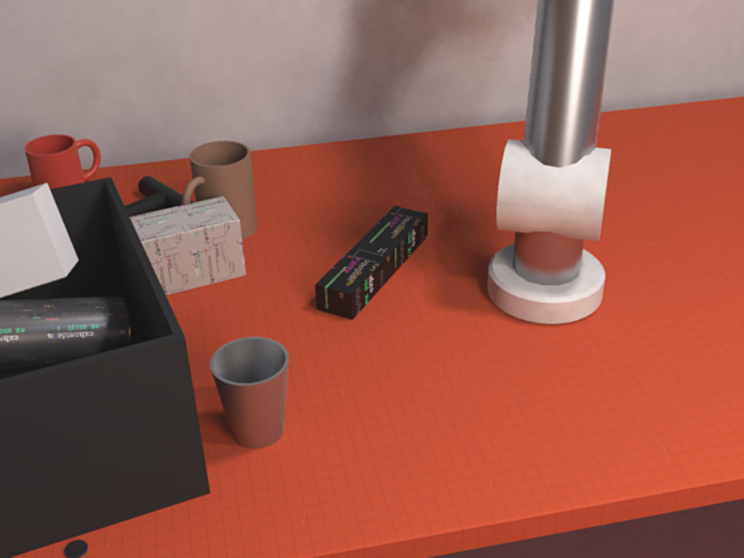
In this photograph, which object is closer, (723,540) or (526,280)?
(526,280)

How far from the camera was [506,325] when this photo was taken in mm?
1018

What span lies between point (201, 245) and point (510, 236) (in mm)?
380

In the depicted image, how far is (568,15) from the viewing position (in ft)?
2.979

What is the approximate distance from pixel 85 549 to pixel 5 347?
184 millimetres

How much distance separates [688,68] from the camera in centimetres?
161.2

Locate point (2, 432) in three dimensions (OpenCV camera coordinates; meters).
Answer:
(-0.276, 0.115, 0.705)

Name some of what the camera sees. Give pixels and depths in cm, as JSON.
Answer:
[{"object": "cup", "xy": [254, 401], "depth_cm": 82.7}, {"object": "coin", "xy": [75, 549], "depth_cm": 77.1}]

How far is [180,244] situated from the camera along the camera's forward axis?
3.462ft

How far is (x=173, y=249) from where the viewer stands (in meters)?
1.055

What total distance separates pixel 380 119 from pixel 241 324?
61.7 cm

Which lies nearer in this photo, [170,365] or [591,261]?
[170,365]

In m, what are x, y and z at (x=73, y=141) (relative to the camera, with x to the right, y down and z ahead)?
(-0.395, -0.181, 1.249)

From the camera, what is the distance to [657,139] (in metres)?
1.400

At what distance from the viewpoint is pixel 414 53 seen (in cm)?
149.3

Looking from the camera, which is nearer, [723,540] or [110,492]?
[110,492]

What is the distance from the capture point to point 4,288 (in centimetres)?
83.3

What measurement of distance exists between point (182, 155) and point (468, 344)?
702 millimetres
